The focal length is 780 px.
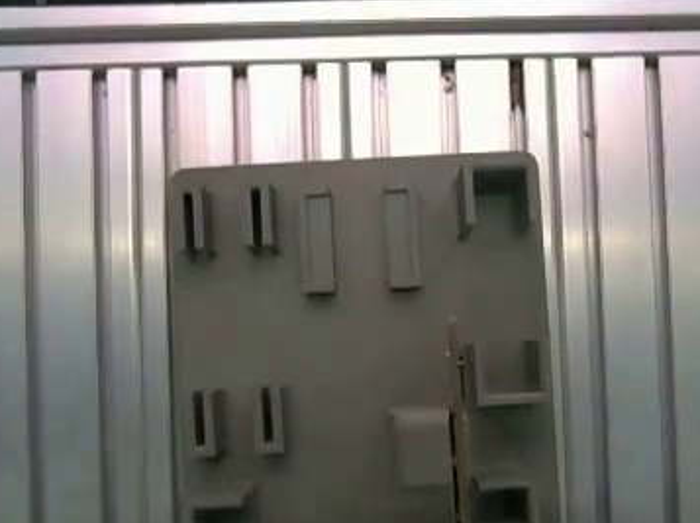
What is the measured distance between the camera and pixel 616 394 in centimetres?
42.5

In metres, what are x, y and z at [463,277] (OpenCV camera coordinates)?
(0.064, 0.009, 0.432)

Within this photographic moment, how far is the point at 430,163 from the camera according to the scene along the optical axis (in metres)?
0.442

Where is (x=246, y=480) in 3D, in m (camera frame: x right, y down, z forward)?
(-0.057, 0.121, 0.426)

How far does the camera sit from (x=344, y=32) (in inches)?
18.40

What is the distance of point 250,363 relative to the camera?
43.3cm

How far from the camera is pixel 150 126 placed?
46.2 centimetres

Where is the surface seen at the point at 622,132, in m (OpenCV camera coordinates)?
(0.158, -0.075, 0.445)

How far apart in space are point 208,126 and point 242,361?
0.136m

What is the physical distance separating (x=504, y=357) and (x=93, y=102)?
0.905ft

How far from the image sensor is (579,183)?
0.443 m

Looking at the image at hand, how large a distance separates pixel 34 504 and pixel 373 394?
0.200 m

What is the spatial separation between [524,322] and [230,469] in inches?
7.17

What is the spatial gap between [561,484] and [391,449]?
0.326 ft

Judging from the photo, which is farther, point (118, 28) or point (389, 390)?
point (118, 28)

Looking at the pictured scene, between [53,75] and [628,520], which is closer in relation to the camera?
[628,520]

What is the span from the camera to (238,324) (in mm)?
437

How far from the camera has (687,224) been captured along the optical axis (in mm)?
436

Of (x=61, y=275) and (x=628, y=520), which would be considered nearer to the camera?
(x=628, y=520)

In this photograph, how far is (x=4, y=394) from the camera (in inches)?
17.56

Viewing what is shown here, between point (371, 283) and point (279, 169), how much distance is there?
8.2 centimetres
